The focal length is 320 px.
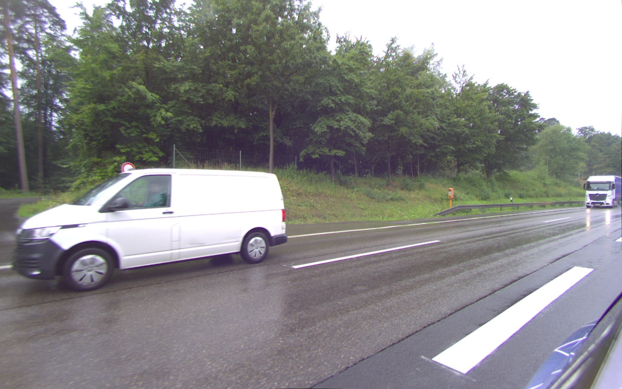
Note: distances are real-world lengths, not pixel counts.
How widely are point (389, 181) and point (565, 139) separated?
2381 inches

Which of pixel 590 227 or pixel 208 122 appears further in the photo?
pixel 208 122

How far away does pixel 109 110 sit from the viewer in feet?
66.0

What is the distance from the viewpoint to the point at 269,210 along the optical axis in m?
7.14

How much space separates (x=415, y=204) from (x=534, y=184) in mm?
37732

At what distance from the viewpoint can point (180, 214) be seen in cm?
588

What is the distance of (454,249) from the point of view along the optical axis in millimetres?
8517

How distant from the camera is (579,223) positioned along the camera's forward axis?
16.6 metres

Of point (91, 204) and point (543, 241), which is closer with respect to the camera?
point (91, 204)

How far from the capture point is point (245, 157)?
83.7ft

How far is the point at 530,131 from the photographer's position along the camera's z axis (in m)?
42.4

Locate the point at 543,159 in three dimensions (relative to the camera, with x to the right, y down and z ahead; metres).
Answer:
(41.90, -5.31, 57.01)

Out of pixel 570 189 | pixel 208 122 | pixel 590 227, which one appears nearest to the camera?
pixel 590 227

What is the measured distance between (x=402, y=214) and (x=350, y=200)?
336 centimetres

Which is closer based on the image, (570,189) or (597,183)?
(597,183)

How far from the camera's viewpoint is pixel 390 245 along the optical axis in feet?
29.7

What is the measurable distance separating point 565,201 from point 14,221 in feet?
174

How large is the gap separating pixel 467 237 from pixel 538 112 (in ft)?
150

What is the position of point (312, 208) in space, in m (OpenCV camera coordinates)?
(0.30, 0.94, 17.73)

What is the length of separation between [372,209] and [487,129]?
2611 centimetres

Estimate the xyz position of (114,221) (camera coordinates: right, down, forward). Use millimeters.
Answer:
(-3106, 474, 5194)

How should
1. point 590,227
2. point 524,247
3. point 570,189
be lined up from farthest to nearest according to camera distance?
1. point 570,189
2. point 590,227
3. point 524,247

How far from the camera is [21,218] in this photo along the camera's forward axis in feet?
50.6
